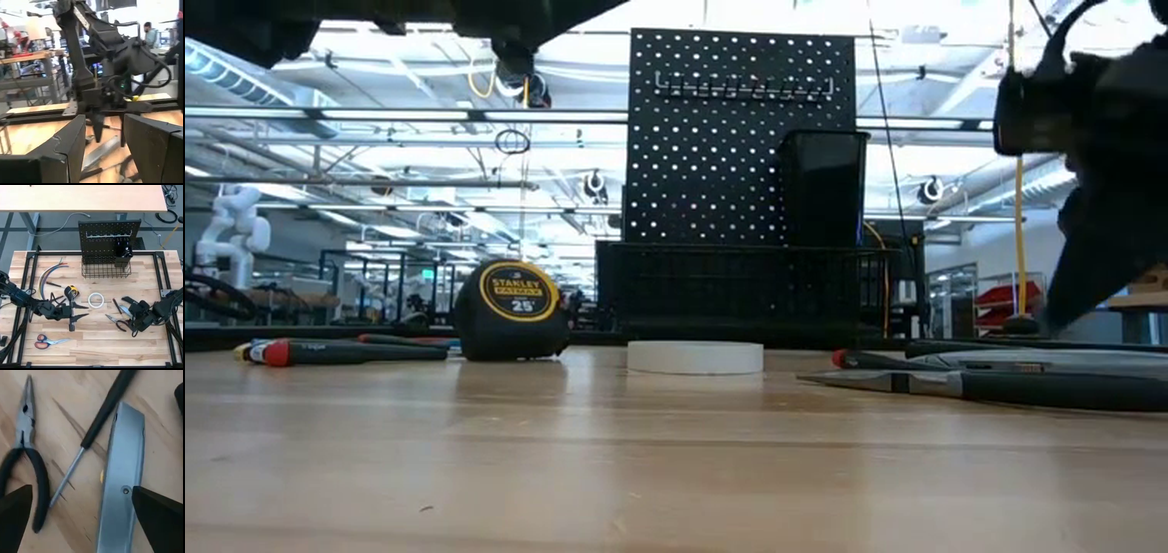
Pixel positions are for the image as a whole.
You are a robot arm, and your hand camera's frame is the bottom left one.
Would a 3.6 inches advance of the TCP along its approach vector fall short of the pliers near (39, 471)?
No
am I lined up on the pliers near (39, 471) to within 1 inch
No
